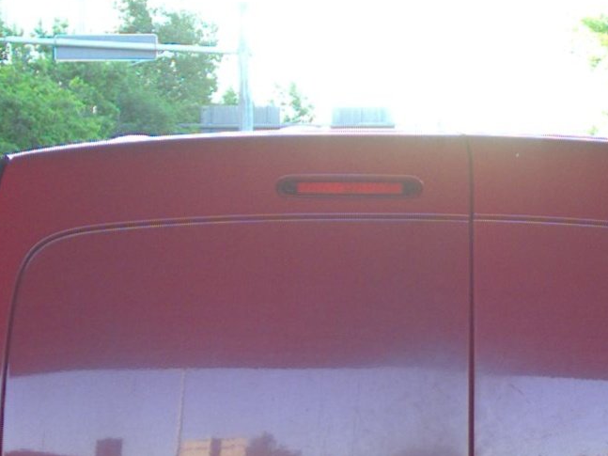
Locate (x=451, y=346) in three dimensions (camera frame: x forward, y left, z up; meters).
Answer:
(5.09, -0.23, -0.19)

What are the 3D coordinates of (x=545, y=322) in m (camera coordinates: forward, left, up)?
(5.10, -0.38, -0.15)

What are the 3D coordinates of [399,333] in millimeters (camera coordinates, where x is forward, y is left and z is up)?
(5078, -151, -165)

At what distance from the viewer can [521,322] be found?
16.7ft

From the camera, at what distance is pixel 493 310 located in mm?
5108

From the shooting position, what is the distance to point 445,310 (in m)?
5.10

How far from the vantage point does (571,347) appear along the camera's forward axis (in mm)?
5077

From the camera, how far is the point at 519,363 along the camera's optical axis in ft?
16.6

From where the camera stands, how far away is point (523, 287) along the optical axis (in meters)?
5.12

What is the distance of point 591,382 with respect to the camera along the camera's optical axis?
5.04 meters

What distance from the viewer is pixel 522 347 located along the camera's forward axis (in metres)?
5.08

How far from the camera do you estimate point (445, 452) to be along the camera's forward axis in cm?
508
